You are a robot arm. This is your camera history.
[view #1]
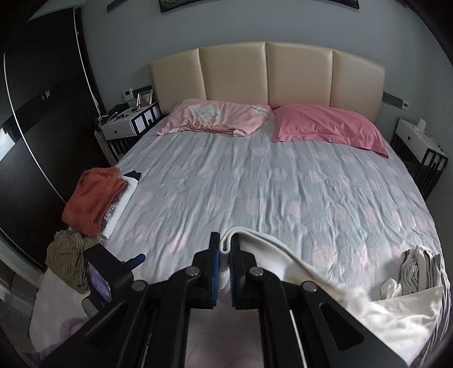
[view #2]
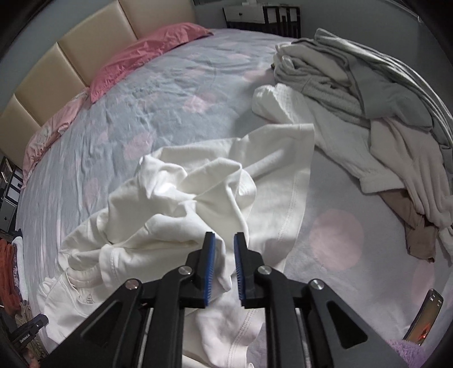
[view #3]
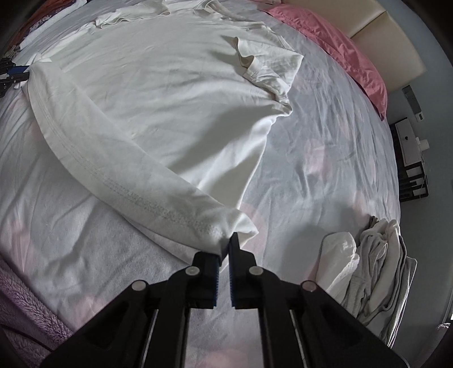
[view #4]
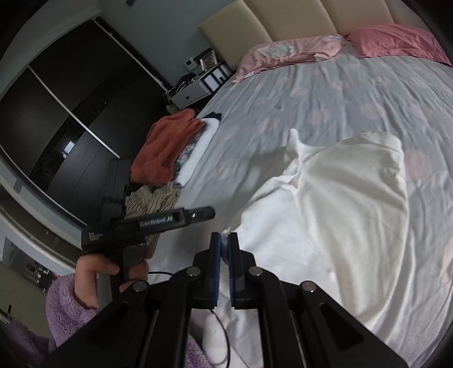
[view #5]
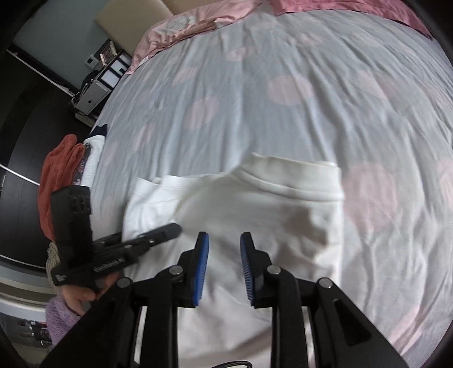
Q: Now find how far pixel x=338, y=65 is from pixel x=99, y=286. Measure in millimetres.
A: Roughly 462 millimetres
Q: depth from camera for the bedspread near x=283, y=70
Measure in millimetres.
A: Roughly 225 millimetres
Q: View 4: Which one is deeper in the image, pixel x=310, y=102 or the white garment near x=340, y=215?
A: Pixel x=310, y=102
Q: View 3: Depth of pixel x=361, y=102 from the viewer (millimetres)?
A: Roughly 435 millimetres
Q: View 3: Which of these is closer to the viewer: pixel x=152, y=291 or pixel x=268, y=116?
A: Pixel x=152, y=291
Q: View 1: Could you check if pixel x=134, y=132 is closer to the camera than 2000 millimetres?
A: Yes
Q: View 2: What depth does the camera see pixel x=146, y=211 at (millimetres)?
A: Roughly 176 millimetres
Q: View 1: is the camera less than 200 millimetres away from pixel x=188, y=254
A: No
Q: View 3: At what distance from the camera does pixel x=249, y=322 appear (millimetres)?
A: Roughly 156 millimetres
